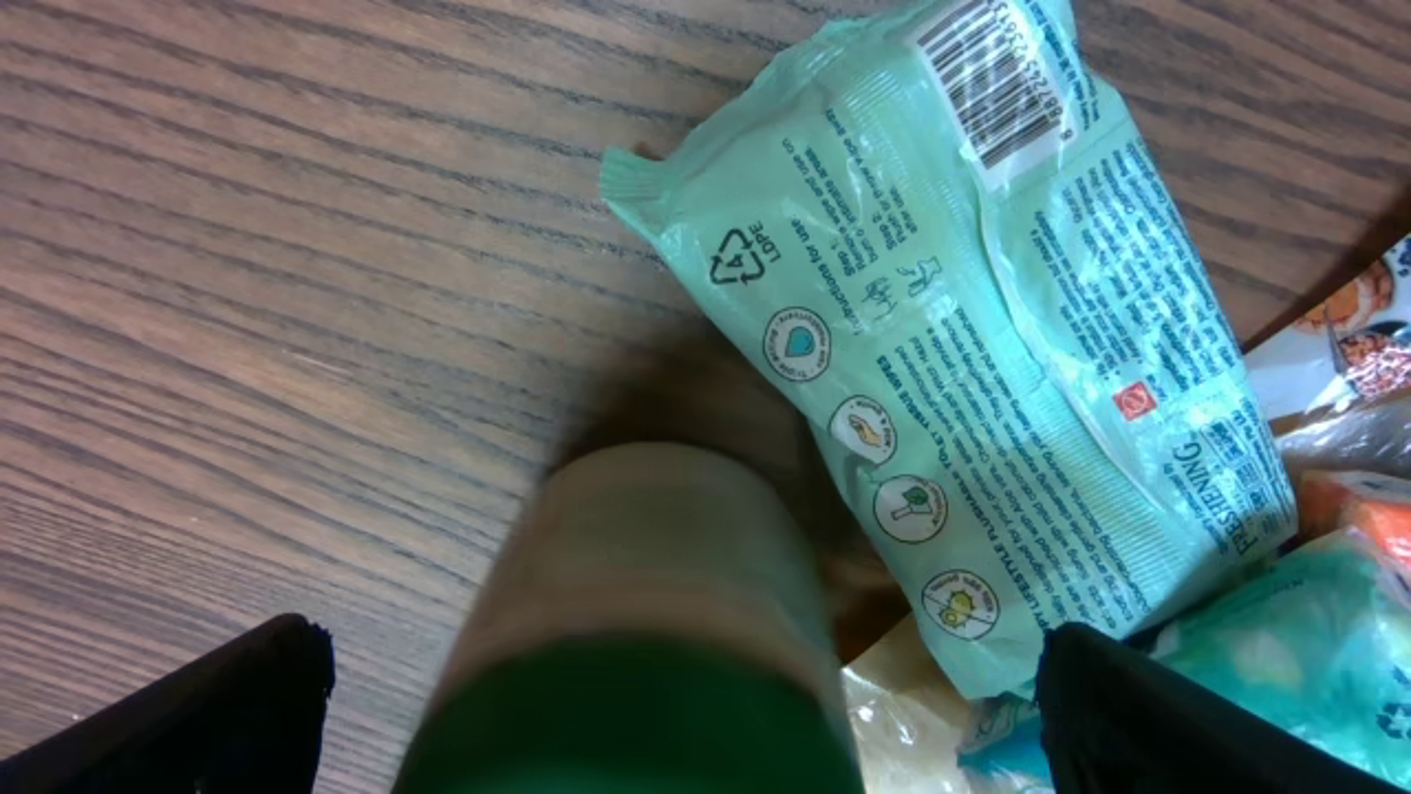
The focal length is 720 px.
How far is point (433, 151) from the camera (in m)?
0.136
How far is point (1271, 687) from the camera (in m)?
0.099
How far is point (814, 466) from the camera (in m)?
0.152
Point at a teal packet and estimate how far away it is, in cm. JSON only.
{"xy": [909, 219], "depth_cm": 11.4}
